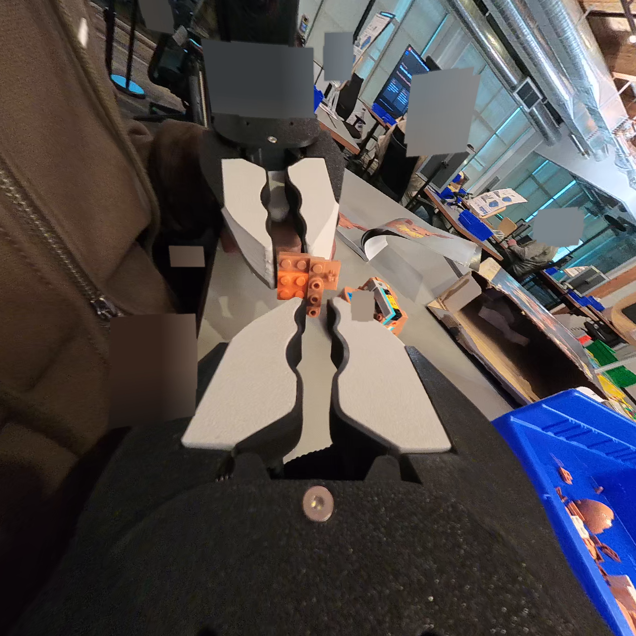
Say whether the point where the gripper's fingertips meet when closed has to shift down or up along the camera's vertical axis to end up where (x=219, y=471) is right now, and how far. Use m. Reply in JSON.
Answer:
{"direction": "down", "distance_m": 0.042}

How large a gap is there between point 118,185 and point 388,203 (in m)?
0.73

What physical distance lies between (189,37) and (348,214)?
1914mm

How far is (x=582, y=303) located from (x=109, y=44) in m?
5.22

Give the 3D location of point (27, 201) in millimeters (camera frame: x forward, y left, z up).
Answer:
(98, 106, 42)

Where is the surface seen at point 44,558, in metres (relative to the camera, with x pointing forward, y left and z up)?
(0.105, 0.108, -0.095)

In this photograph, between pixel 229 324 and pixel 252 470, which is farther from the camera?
pixel 229 324

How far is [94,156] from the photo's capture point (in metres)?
0.13

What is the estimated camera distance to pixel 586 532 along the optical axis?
257mm

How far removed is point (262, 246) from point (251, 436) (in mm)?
105

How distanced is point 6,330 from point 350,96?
4992 mm

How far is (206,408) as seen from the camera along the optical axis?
0.235 feet

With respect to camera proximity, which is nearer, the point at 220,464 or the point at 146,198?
the point at 220,464

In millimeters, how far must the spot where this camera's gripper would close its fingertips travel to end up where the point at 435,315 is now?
337

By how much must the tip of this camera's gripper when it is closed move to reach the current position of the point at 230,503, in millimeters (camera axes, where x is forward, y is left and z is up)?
(-95, 16, -43)

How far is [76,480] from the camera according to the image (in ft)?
0.39

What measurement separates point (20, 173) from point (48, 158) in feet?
0.06

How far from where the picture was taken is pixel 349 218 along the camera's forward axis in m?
0.49

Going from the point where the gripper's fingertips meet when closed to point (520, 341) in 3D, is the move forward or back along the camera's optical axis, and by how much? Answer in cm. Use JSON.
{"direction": "forward", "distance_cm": 39.5}

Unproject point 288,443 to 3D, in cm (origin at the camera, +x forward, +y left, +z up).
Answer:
(7.6, 0.8, -3.6)

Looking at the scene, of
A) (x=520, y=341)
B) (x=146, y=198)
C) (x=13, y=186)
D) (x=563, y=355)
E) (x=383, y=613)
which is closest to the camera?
(x=383, y=613)

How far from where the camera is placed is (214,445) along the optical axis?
0.06m

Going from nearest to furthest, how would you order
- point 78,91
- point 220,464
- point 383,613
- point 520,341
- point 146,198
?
point 383,613
point 220,464
point 78,91
point 146,198
point 520,341

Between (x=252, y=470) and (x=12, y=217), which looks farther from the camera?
(x=12, y=217)

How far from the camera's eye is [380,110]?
426.0cm

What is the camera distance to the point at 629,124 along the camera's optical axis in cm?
443.3

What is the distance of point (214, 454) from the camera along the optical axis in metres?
0.06
